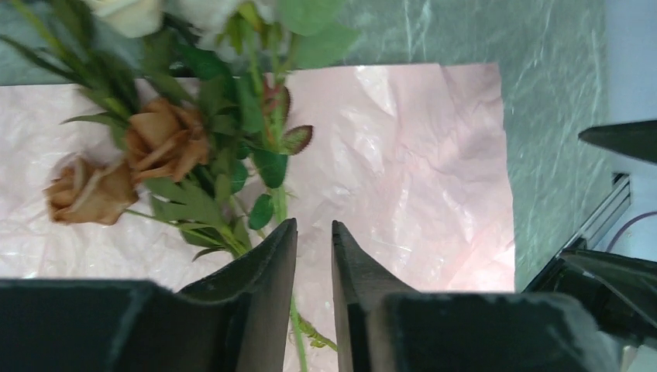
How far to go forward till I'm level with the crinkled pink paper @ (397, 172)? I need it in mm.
145 millimetres
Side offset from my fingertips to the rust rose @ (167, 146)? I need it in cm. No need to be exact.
8 centimetres to the left
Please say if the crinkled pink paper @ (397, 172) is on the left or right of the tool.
right
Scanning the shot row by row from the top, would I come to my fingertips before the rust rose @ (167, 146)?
no
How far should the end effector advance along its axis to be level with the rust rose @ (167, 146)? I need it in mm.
50 millimetres
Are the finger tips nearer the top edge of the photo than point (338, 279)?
yes
